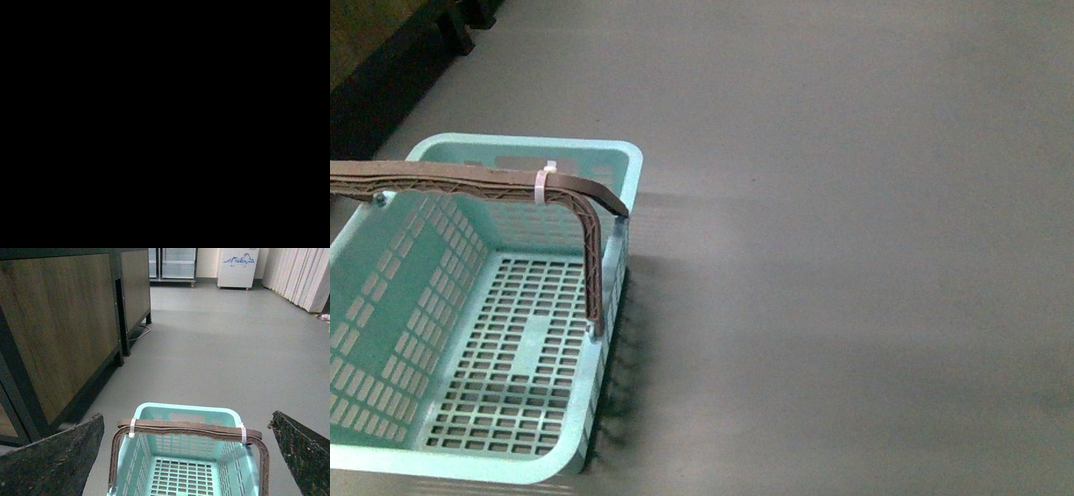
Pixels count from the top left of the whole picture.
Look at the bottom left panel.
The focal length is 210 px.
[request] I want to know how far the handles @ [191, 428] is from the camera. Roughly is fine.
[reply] The handles @ [191, 428] sits about 36 cm away.
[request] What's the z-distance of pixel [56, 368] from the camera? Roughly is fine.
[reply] I'd say 61 cm.
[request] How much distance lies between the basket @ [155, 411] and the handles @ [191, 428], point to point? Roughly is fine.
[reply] Approximately 26 cm.
